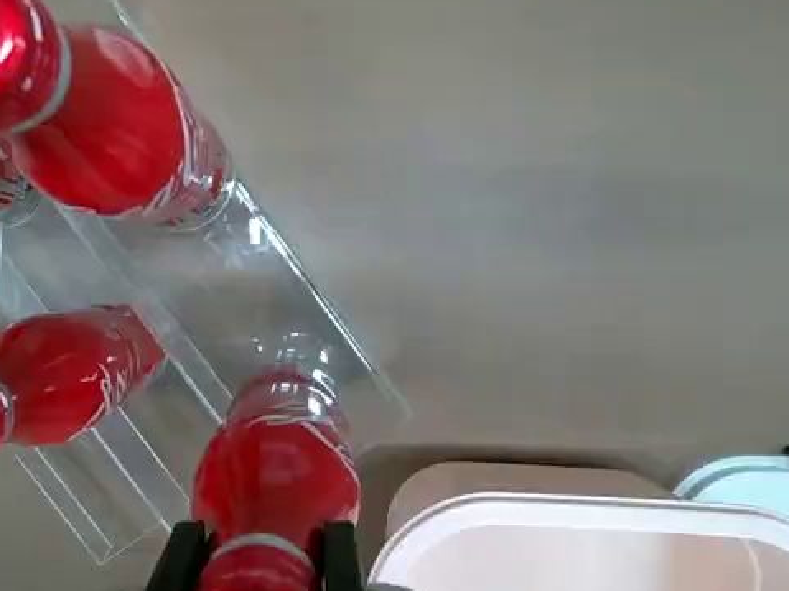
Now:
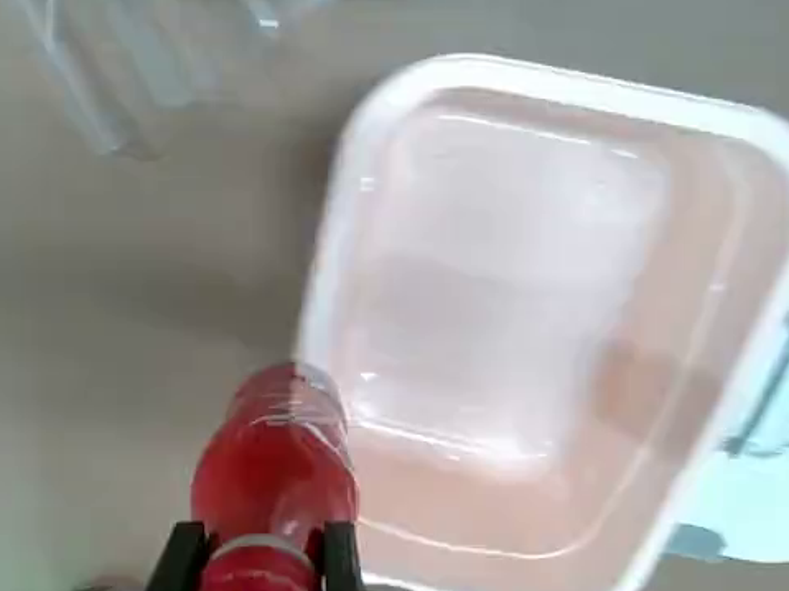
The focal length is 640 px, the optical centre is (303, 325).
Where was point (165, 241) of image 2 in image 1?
out of view
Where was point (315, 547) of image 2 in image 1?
on the gripper
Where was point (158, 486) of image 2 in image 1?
out of view
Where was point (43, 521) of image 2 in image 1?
out of view
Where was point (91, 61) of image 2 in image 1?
[84, 468]
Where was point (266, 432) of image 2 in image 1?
moved
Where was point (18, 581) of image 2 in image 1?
out of view
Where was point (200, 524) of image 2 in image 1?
on the gripper
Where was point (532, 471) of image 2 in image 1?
out of view
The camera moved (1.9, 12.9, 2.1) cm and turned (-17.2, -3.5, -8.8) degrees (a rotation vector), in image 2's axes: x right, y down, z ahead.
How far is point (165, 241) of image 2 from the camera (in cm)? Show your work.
Match in image 1: out of view, so can't triangulate
Depth by eye ≈ 49.9 cm
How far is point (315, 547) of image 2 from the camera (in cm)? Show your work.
Match in image 1: it moves with the camera, so can't triangulate
Depth by eye ≈ 14.5 cm
